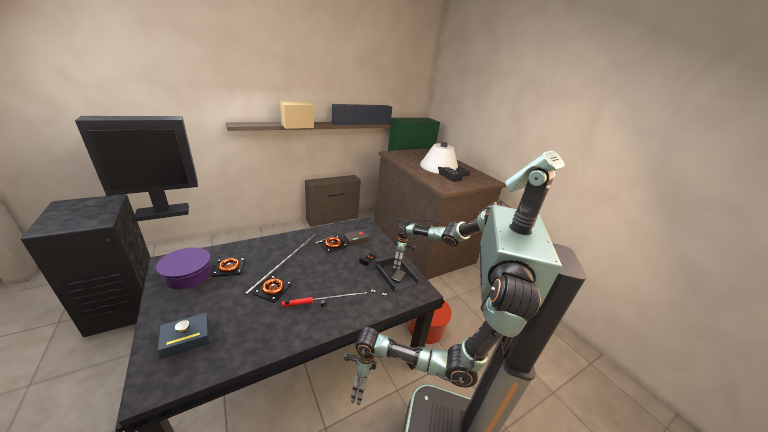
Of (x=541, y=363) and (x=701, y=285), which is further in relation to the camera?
(x=541, y=363)

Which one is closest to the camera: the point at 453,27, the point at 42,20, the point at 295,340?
the point at 295,340

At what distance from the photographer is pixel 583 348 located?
7.787 ft

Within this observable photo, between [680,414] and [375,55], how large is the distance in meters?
3.95

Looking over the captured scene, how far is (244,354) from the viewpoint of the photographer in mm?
1273

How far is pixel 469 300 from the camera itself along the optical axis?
2.71 metres

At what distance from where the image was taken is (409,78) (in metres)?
3.42

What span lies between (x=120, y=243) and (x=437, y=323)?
2212 mm

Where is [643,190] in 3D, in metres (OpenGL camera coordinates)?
(1.778, 0.175, -1.951)

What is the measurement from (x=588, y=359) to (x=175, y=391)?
2.76 metres

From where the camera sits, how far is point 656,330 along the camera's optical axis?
2014 millimetres

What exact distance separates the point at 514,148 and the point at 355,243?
1826 millimetres

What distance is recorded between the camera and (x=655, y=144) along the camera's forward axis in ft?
6.10

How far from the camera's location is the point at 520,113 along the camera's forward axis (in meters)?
2.63

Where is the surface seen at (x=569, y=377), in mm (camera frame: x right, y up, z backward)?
(1389, -1209, -2132)

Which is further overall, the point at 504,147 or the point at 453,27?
the point at 453,27

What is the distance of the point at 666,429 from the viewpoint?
74.12 inches

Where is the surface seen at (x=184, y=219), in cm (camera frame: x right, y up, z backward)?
(-206.8, -3.6, -295.3)

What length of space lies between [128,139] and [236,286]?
3.863 ft

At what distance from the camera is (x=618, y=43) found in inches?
76.35

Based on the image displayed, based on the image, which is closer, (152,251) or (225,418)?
(225,418)

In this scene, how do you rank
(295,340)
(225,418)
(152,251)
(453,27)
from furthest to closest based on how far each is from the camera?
(453,27) > (152,251) > (225,418) > (295,340)

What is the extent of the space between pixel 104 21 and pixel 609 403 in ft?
14.76
